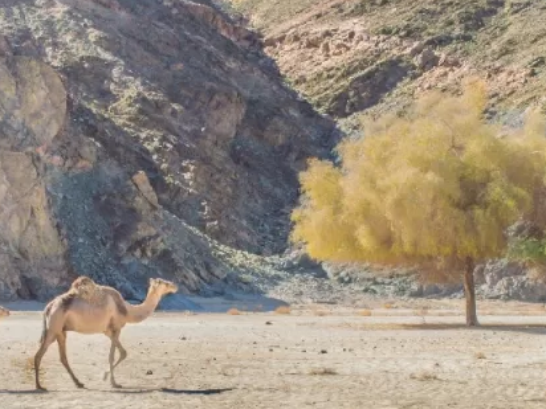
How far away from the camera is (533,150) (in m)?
37.9

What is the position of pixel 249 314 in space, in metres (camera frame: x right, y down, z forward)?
(-0.86, 4.06, 44.98)

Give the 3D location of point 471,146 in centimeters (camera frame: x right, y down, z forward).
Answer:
(595, -175, 3699)

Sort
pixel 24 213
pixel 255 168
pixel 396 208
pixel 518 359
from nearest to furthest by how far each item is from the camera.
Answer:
pixel 518 359, pixel 396 208, pixel 24 213, pixel 255 168

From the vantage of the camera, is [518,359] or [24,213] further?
[24,213]

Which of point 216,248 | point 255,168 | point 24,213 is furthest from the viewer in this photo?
point 255,168

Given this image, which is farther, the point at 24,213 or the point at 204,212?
the point at 204,212

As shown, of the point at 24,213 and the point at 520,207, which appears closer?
the point at 520,207

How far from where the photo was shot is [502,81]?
8074 cm

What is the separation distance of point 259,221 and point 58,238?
2144cm

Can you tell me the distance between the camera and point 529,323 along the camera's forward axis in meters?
38.8

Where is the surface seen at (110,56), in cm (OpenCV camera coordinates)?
(-1043, -953, 7787)

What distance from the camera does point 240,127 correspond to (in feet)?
260

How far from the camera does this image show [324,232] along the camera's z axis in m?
39.3

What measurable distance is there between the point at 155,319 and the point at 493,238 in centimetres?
1114

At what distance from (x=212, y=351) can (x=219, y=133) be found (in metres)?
51.8

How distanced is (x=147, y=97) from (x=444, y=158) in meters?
40.0

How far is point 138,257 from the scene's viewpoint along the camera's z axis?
5336cm

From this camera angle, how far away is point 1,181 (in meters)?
48.7

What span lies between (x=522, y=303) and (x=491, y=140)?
68.2 feet

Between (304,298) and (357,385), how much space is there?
36268 millimetres

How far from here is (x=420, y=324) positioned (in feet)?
121

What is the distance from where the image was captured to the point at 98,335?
30487 millimetres
